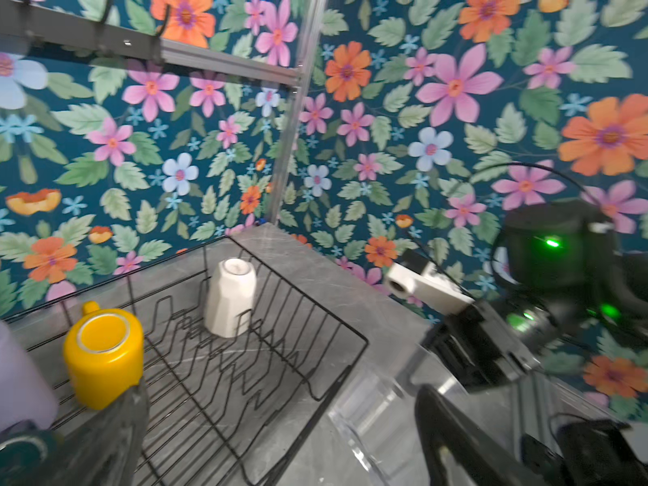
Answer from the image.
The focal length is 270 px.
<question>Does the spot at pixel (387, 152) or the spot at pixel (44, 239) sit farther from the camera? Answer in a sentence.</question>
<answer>Comparing how far the spot at pixel (387, 152) and the spot at pixel (44, 239) are from the camera, the farther is the spot at pixel (387, 152).</answer>
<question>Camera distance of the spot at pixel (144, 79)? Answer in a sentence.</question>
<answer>The distance between the lens and the spot at pixel (144, 79) is 41 cm.</answer>
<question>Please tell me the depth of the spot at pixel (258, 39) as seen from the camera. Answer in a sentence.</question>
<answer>Seen from the camera, the spot at pixel (258, 39) lies at a depth of 57 cm.</answer>
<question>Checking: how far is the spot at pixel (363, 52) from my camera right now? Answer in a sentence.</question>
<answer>The scene depth at the spot at pixel (363, 52) is 66 cm.</answer>
